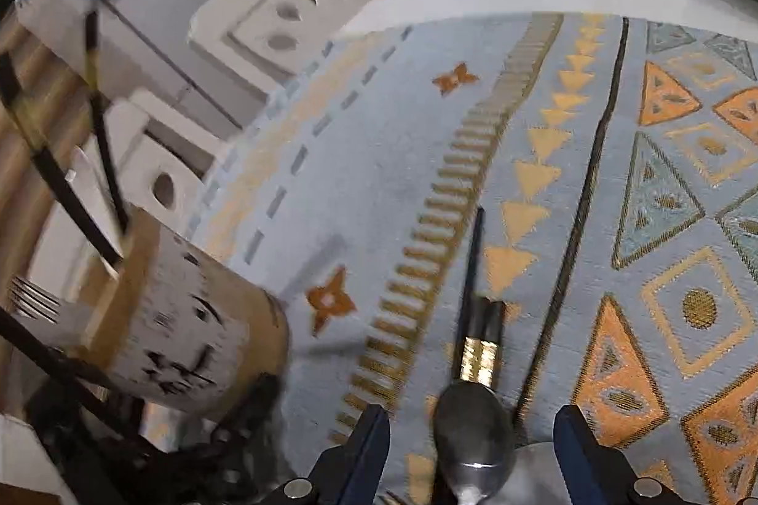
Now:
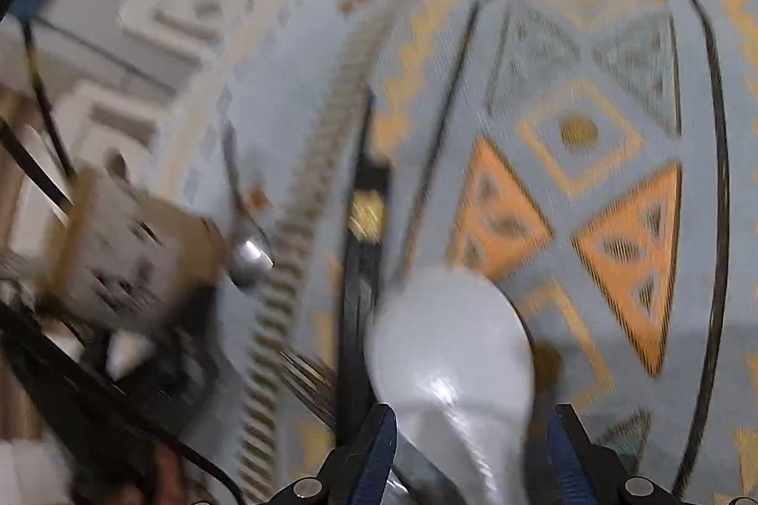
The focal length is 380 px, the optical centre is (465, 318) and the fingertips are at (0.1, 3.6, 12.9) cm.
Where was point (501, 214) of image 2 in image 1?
[620, 386]
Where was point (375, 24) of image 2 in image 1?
[487, 124]
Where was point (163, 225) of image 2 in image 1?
[229, 305]
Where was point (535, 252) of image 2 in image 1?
[648, 429]
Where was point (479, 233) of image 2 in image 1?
[597, 403]
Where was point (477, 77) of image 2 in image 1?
[602, 221]
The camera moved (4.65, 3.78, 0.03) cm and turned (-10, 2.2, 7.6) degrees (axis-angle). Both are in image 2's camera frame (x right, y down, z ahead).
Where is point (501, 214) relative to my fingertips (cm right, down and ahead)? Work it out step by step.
Same point in image 1: (620, 386)
Lens distortion: too large to triangulate
Depth by eye ≈ 15.4 cm
Right of the camera ≈ 1.5 cm
Down from the camera ≈ -4.4 cm
Offset = (right, down, depth) − fingertips = (1.5, -4.4, 15.4) − (0.1, 3.6, 12.9) = (1.4, -8.0, 2.5) cm
If I closed now, would that point be between the fingertips? no
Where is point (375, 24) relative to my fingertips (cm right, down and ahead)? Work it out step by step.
Same point in image 1: (487, 124)
Lens distortion: too large to triangulate
Depth by eye ≈ 19.8 cm
Right of the camera ≈ -6.2 cm
Down from the camera ≈ -20.4 cm
Offset = (right, down, depth) − fingertips = (-6.2, -20.4, 19.8) − (0.1, 3.6, 12.9) = (-6.3, -24.0, 6.9) cm
If I closed now, would that point be between the fingertips? no
